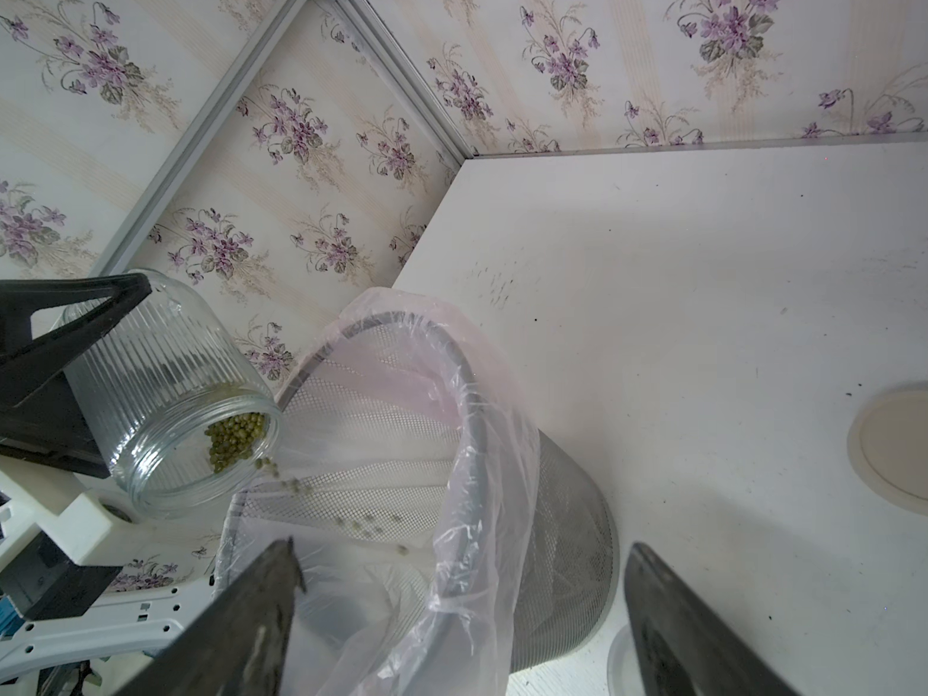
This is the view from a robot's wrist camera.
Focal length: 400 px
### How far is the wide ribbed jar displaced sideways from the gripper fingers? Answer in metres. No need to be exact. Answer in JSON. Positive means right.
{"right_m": -0.15}

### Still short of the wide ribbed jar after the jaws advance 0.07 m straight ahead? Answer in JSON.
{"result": true}

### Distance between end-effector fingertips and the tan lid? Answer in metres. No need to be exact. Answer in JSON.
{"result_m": 0.39}

